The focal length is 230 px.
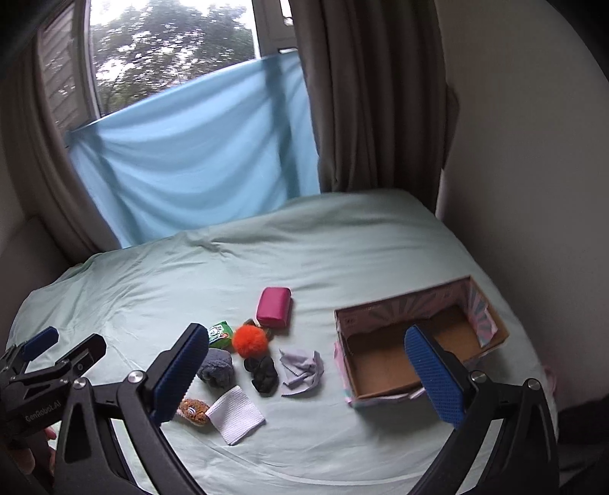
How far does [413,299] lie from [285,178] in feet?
2.771

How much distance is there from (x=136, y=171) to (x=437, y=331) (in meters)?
1.342

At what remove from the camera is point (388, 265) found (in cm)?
60.9

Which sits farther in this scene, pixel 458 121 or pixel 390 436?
pixel 458 121

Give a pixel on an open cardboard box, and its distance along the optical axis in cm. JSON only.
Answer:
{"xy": [385, 358], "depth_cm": 42.4}

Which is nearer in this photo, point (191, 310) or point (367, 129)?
point (191, 310)

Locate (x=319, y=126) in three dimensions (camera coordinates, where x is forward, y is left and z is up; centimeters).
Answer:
(72.7, -4.8, 47.2)

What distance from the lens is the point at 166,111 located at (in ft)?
2.408

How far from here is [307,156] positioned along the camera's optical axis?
39.47 inches

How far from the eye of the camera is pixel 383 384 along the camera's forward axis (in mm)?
387

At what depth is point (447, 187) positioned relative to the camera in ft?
2.745

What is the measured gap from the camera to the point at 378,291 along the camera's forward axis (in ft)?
1.822

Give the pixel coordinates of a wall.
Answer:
(533, 152)

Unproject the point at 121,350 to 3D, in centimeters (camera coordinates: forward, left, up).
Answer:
(49.4, 54.8, -26.9)

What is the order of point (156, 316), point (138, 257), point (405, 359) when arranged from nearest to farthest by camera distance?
point (405, 359)
point (156, 316)
point (138, 257)

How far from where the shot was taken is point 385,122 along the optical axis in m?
0.751

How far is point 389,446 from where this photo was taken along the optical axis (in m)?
0.296

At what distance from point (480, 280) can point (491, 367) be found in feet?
0.827

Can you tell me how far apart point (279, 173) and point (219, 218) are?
14.99 inches
